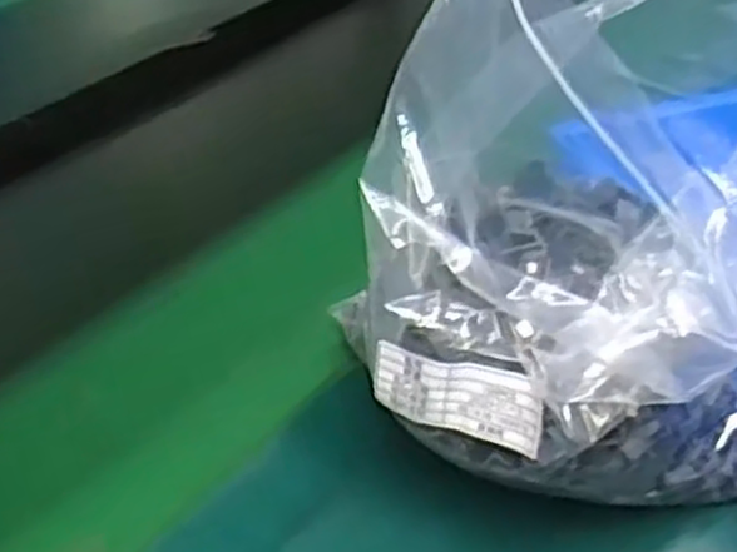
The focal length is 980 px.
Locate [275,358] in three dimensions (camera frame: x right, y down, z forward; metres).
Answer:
(-0.047, 0.044, 0.508)

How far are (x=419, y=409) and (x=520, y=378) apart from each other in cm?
4.5

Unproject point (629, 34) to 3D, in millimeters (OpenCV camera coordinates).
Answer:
(112, -102, 422)

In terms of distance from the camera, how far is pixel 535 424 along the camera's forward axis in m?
0.368

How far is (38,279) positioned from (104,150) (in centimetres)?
9.9

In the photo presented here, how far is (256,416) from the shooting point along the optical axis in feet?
1.571

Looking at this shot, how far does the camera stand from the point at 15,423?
0.500 m

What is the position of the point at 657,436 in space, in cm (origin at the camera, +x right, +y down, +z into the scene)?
(11.9, 6.7, 39.5)

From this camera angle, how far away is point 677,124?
0.429 meters

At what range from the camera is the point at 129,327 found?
0.558 meters

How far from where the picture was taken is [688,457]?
1.368 ft

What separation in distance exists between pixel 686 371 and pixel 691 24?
0.143m

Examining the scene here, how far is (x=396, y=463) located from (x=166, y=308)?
0.190 meters

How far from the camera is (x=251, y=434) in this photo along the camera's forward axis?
0.469 m

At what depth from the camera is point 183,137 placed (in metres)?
0.720

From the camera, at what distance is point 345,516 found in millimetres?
424
